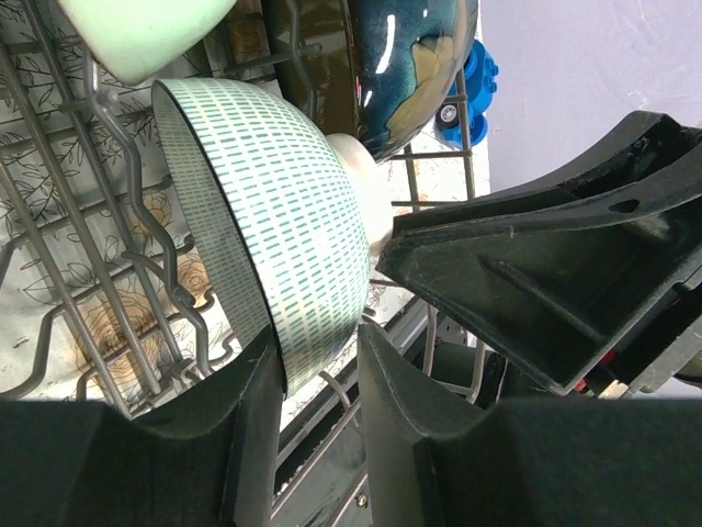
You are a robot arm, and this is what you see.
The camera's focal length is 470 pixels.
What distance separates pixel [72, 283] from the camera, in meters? 0.176 meters
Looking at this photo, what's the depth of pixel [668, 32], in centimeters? 50.8 centimeters
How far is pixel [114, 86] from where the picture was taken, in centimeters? 18.2 centimeters
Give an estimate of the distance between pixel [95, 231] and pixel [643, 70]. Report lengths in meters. 0.585 meters
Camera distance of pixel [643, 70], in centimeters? 53.3 centimeters
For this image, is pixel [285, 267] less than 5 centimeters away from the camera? nope
